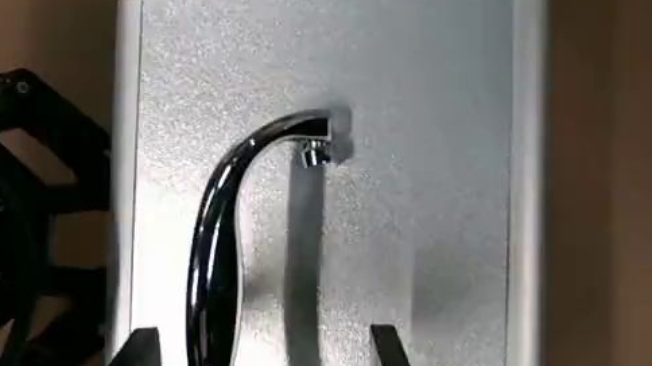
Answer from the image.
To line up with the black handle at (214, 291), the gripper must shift left.
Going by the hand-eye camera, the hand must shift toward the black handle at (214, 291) up.
